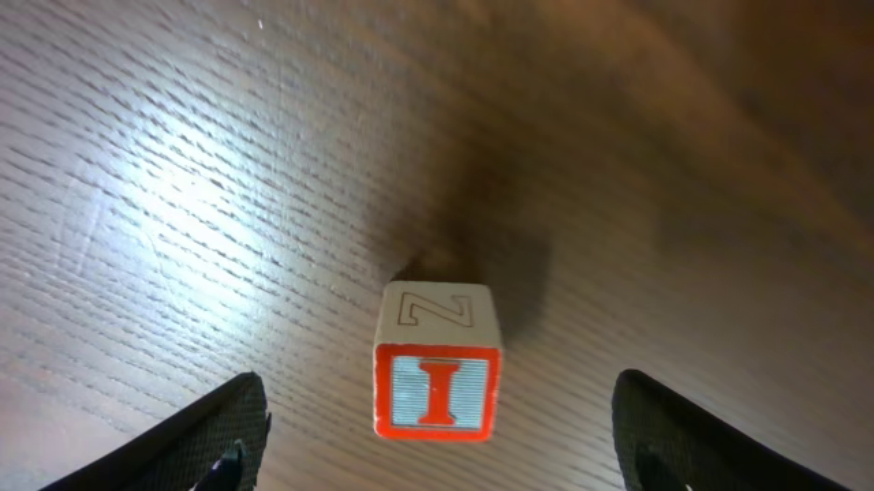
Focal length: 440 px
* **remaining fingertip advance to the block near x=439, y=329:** 17 mm
